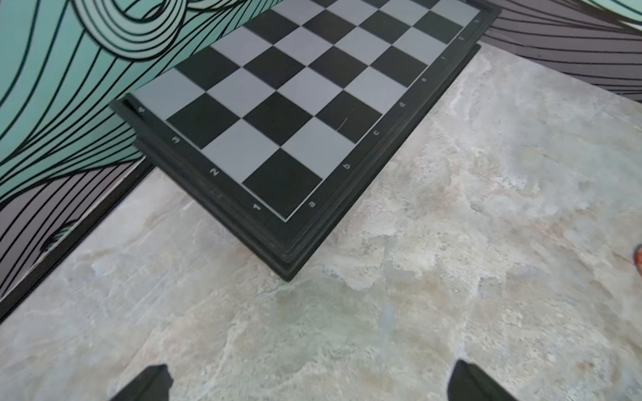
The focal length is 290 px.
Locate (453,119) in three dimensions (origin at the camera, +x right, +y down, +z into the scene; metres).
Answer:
(0.132, -0.075, 0.300)

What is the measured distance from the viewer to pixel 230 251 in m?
0.214

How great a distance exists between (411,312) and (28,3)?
306 mm

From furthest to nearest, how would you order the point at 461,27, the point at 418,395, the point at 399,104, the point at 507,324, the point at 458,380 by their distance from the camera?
the point at 461,27 → the point at 399,104 → the point at 507,324 → the point at 418,395 → the point at 458,380

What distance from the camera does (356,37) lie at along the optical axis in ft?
0.924

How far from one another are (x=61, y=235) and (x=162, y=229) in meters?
0.105

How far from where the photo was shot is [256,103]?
0.753ft

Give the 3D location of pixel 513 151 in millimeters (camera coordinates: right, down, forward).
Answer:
(183, -43, 286)

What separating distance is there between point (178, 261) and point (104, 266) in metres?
0.052

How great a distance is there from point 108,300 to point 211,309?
7.1 centimetres

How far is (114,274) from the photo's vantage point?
20.0cm

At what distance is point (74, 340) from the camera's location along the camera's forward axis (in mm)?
178

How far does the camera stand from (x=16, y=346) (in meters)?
0.175

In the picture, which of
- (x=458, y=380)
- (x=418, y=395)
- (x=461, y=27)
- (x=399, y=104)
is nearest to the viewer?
(x=458, y=380)

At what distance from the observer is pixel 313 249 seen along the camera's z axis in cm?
21.6

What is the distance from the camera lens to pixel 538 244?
24.1cm

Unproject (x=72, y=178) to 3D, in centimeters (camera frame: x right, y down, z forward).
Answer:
(-20.7, -1.7, 23.4)

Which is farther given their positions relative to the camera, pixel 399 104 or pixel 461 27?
pixel 461 27

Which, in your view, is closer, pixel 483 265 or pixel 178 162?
pixel 178 162

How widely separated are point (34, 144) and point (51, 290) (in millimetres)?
100

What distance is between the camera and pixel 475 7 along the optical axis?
32.7 cm

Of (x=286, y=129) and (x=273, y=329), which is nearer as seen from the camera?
(x=273, y=329)

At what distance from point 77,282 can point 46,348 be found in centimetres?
4.0
